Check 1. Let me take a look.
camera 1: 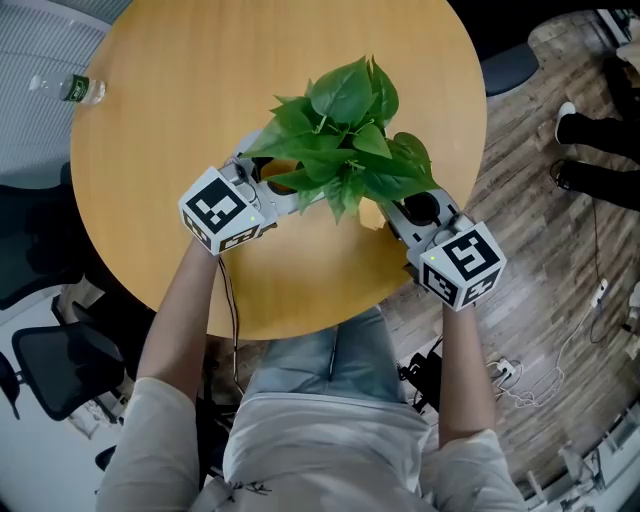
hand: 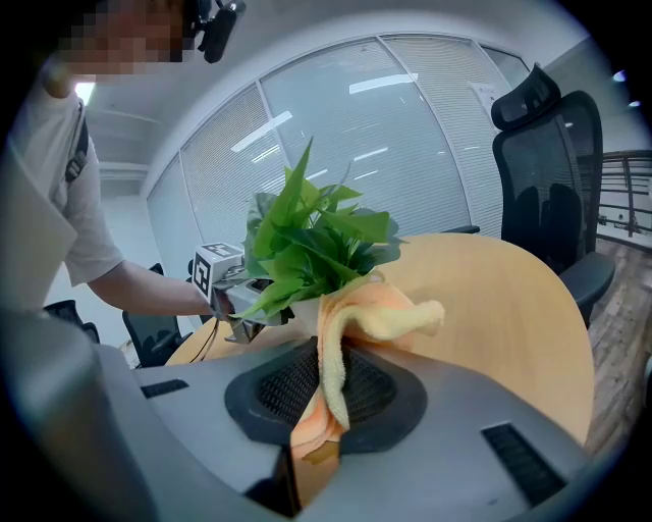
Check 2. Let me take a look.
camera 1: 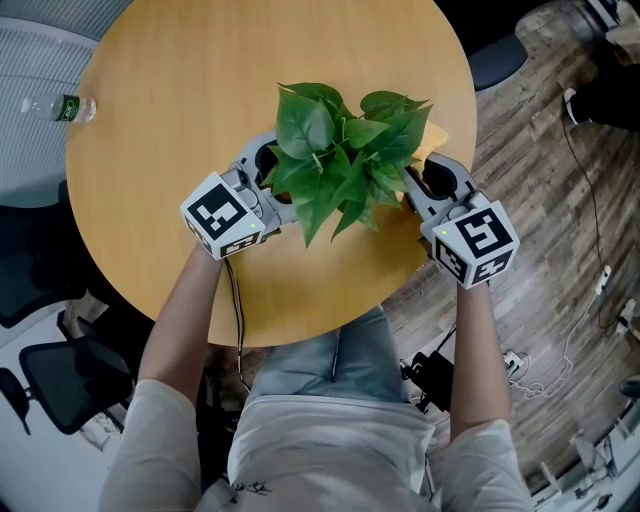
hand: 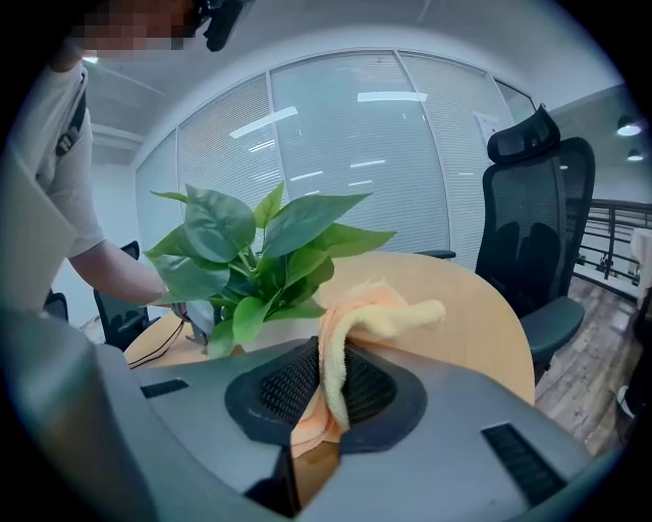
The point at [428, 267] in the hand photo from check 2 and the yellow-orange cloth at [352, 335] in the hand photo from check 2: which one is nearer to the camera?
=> The yellow-orange cloth at [352, 335] in the hand photo from check 2 is in front.
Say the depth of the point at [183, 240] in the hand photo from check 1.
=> Looks like 137 cm.
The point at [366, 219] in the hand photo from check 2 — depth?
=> About 101 cm.
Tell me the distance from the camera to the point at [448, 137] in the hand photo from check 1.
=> Around 74 cm.
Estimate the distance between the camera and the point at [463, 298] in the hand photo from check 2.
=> 23 cm from the camera.
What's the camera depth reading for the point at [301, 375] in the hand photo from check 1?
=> 8 cm from the camera.
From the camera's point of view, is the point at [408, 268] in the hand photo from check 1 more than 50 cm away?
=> No
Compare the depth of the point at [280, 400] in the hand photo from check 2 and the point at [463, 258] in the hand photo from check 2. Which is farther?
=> The farther one is the point at [463, 258] in the hand photo from check 2.
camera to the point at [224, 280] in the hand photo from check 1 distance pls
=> 19 cm or so.
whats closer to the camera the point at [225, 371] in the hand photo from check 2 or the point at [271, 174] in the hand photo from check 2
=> The point at [225, 371] in the hand photo from check 2 is the nearer one.
